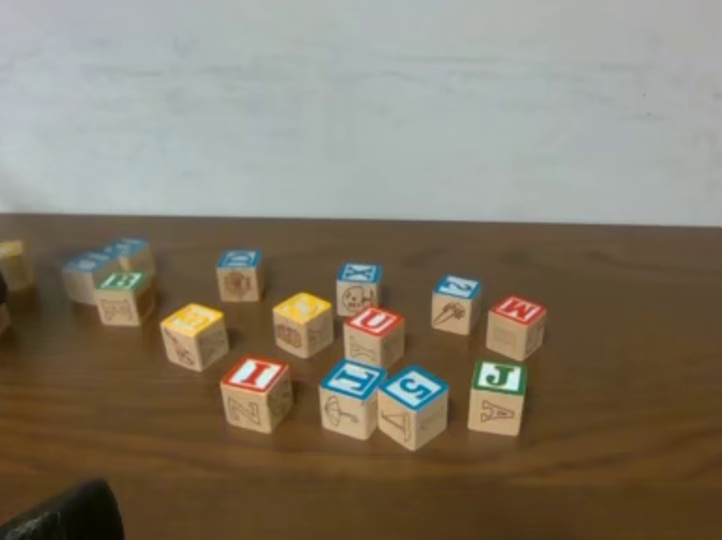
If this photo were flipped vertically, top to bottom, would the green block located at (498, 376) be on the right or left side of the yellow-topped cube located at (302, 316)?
right

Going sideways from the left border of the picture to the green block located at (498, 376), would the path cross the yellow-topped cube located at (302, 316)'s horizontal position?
yes

